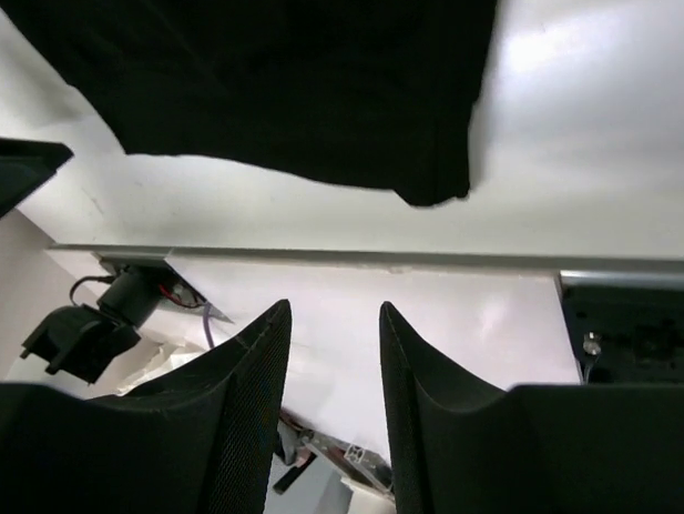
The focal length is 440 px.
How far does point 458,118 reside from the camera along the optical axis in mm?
195

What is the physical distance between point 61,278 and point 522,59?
2.729 ft

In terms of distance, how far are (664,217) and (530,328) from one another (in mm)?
116

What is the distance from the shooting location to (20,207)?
64.4cm

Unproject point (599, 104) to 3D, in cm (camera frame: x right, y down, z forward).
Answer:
(10.0, -5.9, 16.6)

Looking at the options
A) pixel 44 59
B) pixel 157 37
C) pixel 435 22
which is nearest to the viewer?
pixel 435 22

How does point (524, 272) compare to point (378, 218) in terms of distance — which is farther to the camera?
point (378, 218)

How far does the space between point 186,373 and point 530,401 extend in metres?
0.071

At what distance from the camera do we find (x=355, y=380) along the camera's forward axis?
529 millimetres

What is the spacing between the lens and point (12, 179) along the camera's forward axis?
0.957 ft

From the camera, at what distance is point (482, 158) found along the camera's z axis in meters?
0.209

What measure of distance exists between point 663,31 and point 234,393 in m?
0.171

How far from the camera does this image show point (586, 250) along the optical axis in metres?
0.222

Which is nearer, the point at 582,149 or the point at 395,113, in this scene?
the point at 582,149

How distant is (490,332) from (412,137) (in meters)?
0.166

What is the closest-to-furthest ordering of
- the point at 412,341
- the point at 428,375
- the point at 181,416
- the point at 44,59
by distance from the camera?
the point at 181,416 → the point at 428,375 → the point at 412,341 → the point at 44,59

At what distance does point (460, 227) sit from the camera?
25.3 cm

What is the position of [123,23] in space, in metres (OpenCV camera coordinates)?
(-0.124, -0.132, 0.245)

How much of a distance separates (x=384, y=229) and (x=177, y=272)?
0.311 metres

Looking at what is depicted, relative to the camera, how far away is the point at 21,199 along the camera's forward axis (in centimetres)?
29.8

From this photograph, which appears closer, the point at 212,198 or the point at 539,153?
the point at 539,153

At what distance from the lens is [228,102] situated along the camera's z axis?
248 millimetres

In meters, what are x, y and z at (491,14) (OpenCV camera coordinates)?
(0.055, -0.089, 0.157)
